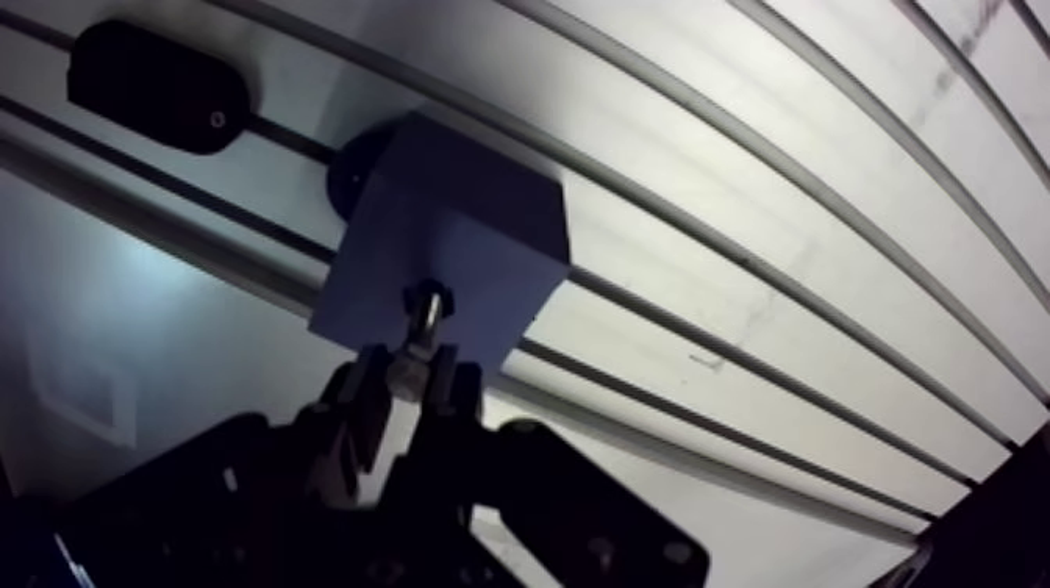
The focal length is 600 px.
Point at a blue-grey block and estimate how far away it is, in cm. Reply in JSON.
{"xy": [457, 218], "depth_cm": 19.5}
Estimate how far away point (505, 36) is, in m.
0.22
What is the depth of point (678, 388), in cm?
32.9
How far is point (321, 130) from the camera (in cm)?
24.8
